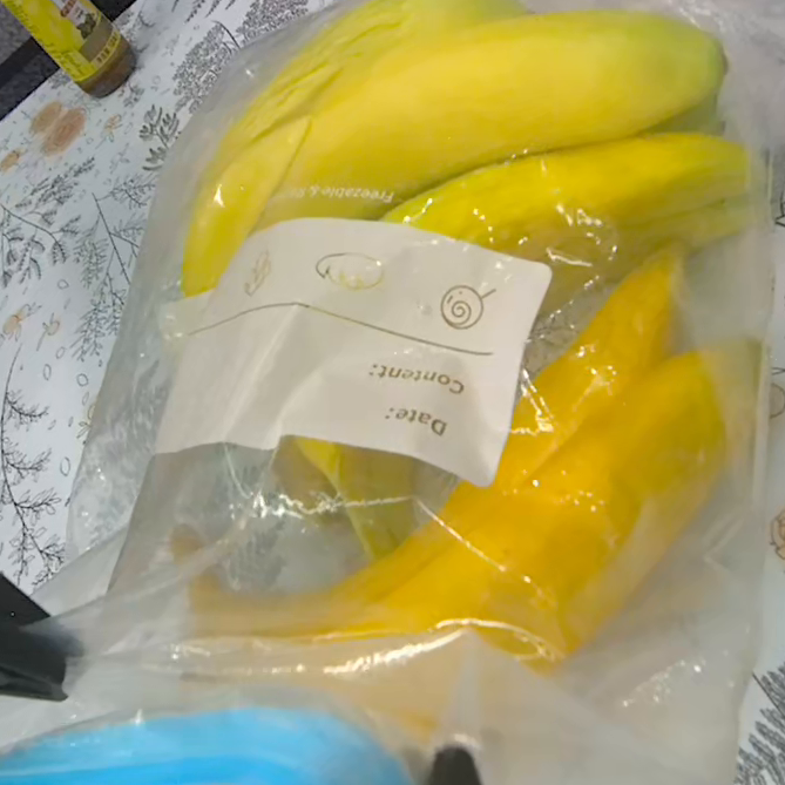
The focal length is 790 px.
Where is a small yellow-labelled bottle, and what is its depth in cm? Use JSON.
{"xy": [75, 33], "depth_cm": 50.4}
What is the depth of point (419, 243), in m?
0.189
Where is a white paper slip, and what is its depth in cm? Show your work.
Pixel: (357, 336)
Edges: (344, 443), (367, 222)
Span in the image = √((367 − 344)² + (443 − 222)²) = 222 px
True span ≈ 5.1 cm
Depth = focal length × true span / span in the image = 790 × 5.1 / 222 = 18.1 cm
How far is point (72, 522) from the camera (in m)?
0.341
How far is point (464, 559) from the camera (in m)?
0.166
